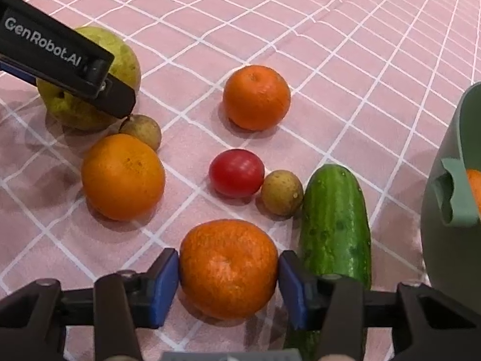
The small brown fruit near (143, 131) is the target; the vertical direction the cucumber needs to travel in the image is up.
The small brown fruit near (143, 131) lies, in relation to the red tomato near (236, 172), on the left side of it in the image.
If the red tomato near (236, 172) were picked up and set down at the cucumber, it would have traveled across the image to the right.
